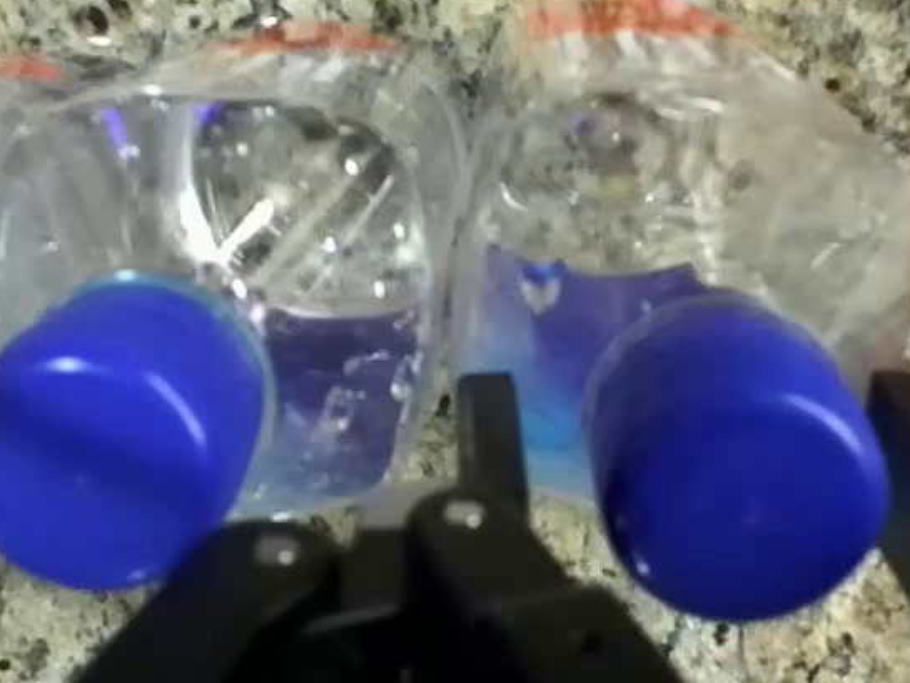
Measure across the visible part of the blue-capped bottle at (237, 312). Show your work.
Actual span ~ 6.3 cm
Edge pixels: (7, 265), (437, 353)
Apparent span = sqrt((437 - 7)**2 + (353 - 265)**2) = 439 px
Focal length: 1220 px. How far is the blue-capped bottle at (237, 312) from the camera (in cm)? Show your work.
Depth = focal length * actual span / apparent span = 1220 * 6.3 / 439 = 17.5 cm
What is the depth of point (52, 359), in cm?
12.7
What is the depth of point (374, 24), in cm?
28.8
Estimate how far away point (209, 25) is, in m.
0.289
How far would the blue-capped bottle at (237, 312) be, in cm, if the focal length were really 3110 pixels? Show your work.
Depth = focal length * actual span / apparent span = 3110 * 6.3 / 439 = 44.6 cm
